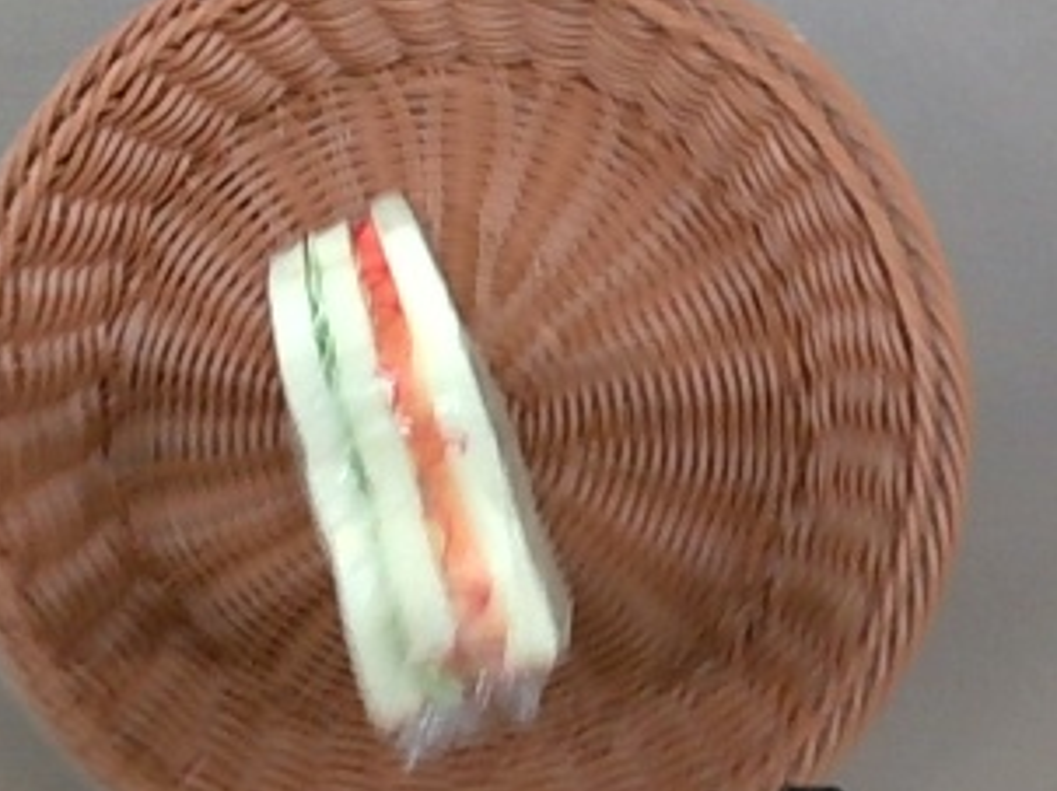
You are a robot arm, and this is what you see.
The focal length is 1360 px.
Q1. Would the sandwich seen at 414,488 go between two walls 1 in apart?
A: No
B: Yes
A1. A: No

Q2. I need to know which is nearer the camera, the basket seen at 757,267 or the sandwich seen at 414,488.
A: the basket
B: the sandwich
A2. B: the sandwich

